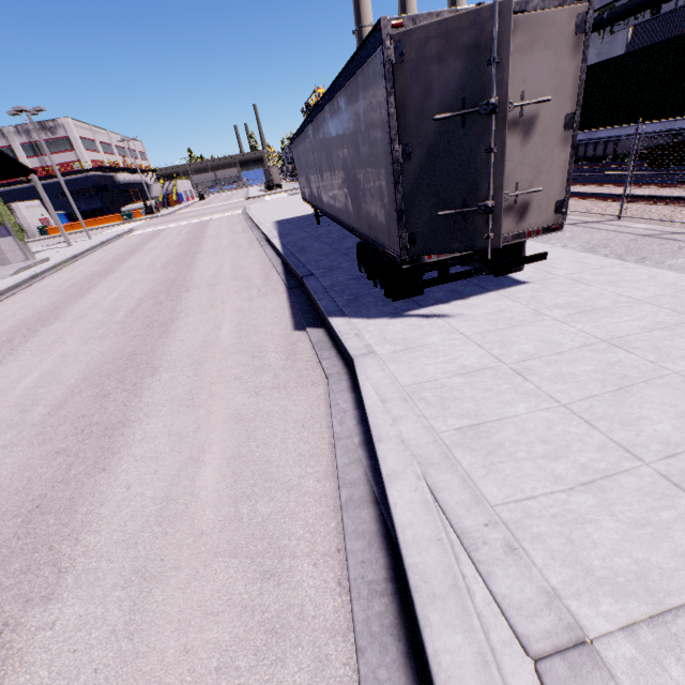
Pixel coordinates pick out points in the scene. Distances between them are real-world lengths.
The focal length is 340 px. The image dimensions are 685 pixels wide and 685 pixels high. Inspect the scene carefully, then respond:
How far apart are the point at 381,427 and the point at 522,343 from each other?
7.49 feet

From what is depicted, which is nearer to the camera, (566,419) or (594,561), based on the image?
(594,561)

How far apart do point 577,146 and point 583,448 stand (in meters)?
17.6

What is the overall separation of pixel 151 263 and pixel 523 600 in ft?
57.8

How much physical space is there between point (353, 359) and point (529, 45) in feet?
14.7

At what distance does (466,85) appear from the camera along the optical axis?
12.9 feet

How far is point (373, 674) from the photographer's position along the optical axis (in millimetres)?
1957

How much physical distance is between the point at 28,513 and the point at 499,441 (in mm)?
4780

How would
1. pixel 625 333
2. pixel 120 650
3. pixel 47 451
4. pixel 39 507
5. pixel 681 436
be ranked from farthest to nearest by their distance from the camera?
pixel 47 451
pixel 625 333
pixel 39 507
pixel 681 436
pixel 120 650

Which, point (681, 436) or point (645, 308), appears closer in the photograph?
point (681, 436)

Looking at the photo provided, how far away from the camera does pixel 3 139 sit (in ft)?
166

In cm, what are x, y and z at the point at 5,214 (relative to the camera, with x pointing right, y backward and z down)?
(-2053, -2089, -780)

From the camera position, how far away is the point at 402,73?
4039mm

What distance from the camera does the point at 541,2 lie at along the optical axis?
4.06 metres

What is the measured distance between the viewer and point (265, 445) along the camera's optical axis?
3.87 meters

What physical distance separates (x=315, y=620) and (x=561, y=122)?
6.30m

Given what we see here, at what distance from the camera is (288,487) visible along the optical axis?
130 inches

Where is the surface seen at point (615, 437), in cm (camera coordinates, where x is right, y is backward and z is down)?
(228, -286, 79)

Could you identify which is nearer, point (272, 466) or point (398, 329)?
point (272, 466)

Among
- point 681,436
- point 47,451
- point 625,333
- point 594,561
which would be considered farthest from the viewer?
point 47,451

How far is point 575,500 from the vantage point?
96.2 inches

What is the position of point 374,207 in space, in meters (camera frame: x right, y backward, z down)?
(0.54, -5.84, -2.31)

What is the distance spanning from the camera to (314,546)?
2.74 m
